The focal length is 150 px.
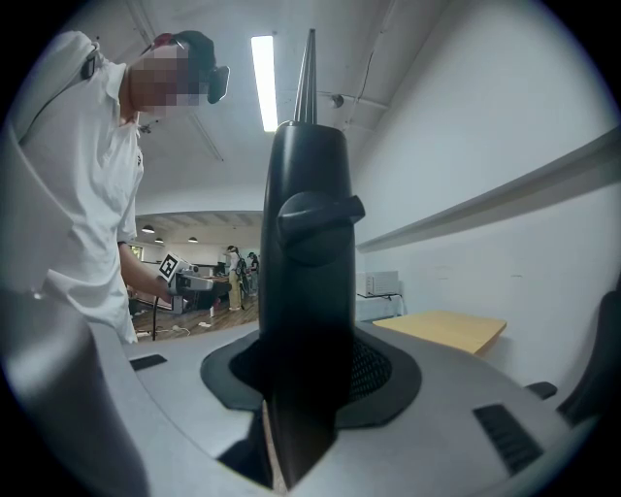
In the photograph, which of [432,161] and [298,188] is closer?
[298,188]

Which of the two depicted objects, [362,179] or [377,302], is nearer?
[377,302]

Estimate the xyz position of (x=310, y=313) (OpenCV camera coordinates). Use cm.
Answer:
(-0.1, 3.1, 6.7)

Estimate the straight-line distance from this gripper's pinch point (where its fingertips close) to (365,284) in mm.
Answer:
1491

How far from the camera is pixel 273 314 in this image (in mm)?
69

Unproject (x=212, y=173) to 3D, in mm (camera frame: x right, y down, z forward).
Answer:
(-2248, -1680, 2726)

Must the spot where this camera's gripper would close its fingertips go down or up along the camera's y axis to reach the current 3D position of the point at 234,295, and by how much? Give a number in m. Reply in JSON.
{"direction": "down", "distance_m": 1.000}

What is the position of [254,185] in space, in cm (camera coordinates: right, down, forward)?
(-120.6, -131.0, 285.7)

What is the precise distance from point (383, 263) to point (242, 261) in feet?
9.157

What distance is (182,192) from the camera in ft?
8.481

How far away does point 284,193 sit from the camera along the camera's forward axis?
0.073 metres

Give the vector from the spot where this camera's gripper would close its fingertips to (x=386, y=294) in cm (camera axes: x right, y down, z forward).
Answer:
(80.4, 44.6, 131.4)

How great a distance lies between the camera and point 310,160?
0.074m

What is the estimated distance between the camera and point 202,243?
4729mm

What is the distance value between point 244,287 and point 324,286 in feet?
13.273

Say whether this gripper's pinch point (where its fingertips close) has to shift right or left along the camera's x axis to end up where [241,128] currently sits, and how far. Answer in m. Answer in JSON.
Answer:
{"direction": "left", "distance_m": 1.222}

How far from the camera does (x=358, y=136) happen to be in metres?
2.100

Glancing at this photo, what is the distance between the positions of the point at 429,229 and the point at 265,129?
230.3 cm

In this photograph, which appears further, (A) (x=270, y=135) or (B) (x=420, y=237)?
(A) (x=270, y=135)

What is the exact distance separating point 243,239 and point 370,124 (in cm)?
494.3

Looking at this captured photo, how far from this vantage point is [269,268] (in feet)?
0.233

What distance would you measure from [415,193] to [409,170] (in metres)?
0.280

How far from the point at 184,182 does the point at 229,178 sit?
3.800ft

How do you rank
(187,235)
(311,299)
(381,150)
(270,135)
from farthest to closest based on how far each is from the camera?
(187,235) > (270,135) > (381,150) > (311,299)

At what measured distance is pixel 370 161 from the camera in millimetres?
2138

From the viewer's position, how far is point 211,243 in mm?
4787

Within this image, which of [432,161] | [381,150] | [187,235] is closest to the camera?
[432,161]
